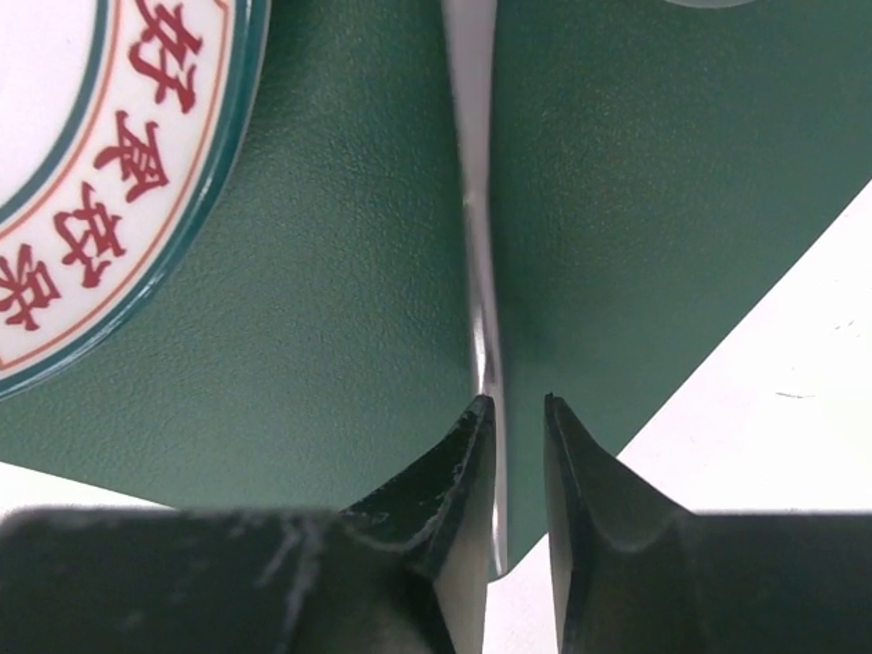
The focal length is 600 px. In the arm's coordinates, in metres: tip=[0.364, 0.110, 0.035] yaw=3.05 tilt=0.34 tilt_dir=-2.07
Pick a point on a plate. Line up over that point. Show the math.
Plate: at (98, 90)
Spot straight below the gripper: (510, 366)
Gap right in the picture ≈ -0.069 m
Gap up in the picture ≈ 0.078 m
Picture right, in the arm's axes = (cos(yaw), sin(yaw)) = (cos(3.05), sin(3.05)) = (-0.996, 0.091)
Picture up, in the arm's axes = (-sin(yaw), cos(yaw)) = (-0.091, -0.996)
Move = gap right × picture right + gap up × picture up = -0.069 × (-0.996, 0.091) + 0.078 × (-0.091, -0.996) = (0.062, -0.084) m
New position = tip + move = (0.364, 0.110) + (0.062, -0.084) = (0.426, 0.026) m
Distance to move = √(0.062² + (-0.084)²) = 0.104 m
Lined up already (within 0.02 m)? 0.104 ≥ 0.02, so no
